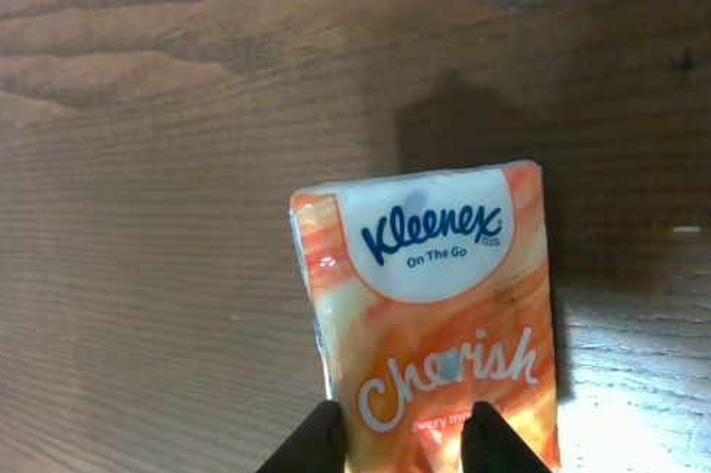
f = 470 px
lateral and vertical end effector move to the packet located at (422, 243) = 1 cm right, 3 cm up
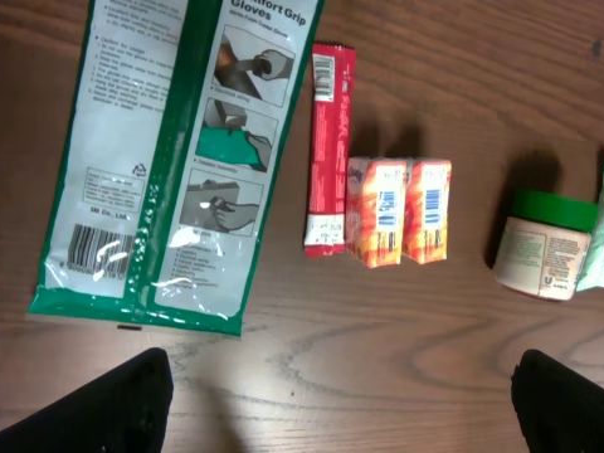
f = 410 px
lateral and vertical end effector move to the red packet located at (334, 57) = 0 cm left, 5 cm up
